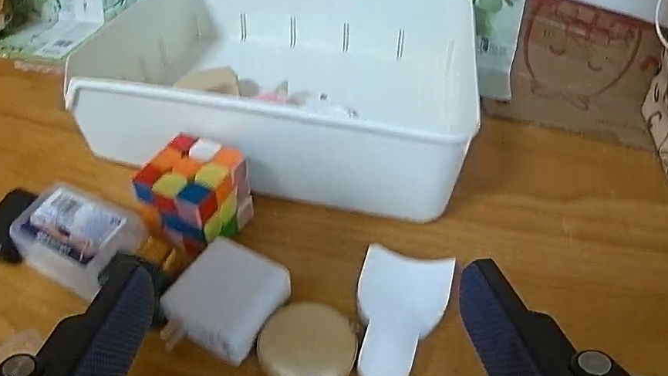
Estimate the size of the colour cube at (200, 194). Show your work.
Physical size ≈ 7.4 cm
Opposite edges: (161, 151), (236, 233)
Size in the image = √((236 - 161)² + (233 - 151)²) = 111 px
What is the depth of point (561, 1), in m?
0.414
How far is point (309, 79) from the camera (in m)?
0.473
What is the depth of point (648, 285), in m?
0.268
